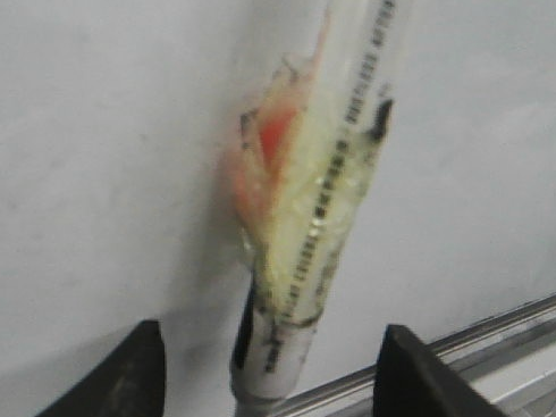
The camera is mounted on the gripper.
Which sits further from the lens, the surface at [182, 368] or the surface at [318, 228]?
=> I'd go with the surface at [182, 368].
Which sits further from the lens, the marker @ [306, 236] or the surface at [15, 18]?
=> I'd go with the marker @ [306, 236].
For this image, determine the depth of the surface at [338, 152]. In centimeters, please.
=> Approximately 9.2 cm.
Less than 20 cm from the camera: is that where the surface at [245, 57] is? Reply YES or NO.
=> YES.
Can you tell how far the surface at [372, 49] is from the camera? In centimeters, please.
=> About 8.6 cm.
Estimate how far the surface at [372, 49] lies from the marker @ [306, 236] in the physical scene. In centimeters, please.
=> My estimate is 3.4 cm.
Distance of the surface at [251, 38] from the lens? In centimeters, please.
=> Close to 9.8 cm.
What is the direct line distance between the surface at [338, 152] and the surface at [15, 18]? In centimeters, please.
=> roughly 5.1 cm
